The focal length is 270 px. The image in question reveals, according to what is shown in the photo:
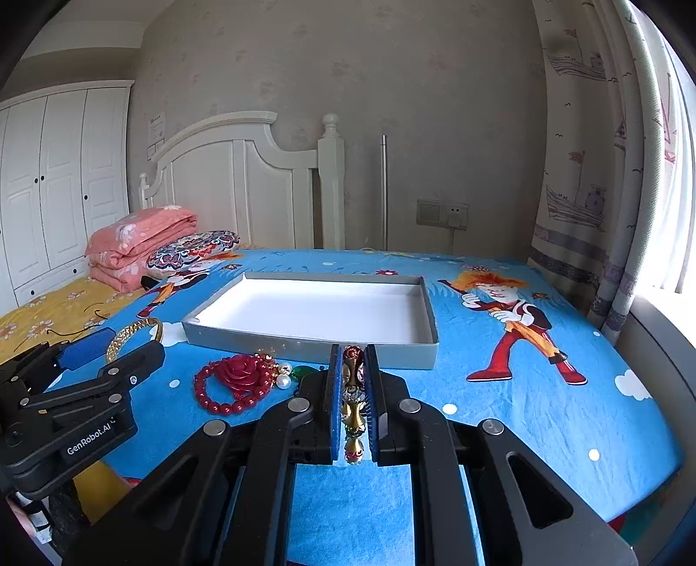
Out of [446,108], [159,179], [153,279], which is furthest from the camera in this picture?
[159,179]

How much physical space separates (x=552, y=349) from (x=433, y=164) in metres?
0.72

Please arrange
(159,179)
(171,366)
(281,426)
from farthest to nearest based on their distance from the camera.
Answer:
(159,179), (171,366), (281,426)

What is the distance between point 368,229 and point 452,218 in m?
0.30

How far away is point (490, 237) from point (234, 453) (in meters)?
0.92

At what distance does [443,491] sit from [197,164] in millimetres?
1477

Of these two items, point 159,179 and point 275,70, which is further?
point 159,179

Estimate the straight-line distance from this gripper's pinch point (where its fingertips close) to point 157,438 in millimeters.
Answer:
191

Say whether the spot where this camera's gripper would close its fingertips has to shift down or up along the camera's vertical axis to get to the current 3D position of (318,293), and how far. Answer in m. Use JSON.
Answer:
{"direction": "up", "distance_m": 0.029}

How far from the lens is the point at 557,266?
1.531 ft

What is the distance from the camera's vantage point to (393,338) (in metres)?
0.30

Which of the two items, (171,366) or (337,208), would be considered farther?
(337,208)

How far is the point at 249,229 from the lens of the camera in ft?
3.63

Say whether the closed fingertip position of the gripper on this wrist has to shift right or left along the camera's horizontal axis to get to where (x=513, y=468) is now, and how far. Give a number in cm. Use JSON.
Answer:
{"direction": "right", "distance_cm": 4.0}

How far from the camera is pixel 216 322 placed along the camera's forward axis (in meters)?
0.33

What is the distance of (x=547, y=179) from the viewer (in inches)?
19.13

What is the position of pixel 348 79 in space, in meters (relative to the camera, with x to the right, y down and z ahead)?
(-0.007, -0.755, 0.762)

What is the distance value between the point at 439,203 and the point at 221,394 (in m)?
0.83

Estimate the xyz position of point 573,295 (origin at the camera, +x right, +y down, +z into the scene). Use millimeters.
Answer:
(489, 17, 437)

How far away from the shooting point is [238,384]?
21.3 cm

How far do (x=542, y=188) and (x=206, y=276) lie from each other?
815mm

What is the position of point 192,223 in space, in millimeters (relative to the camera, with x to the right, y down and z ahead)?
(-816, -334, 1195)

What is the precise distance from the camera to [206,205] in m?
1.16

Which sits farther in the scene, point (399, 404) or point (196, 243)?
point (196, 243)

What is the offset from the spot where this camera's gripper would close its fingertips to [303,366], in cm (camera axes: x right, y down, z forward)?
(-4.6, 4.0, 12.2)

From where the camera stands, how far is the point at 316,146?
0.91 m

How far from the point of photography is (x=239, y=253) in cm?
62.3
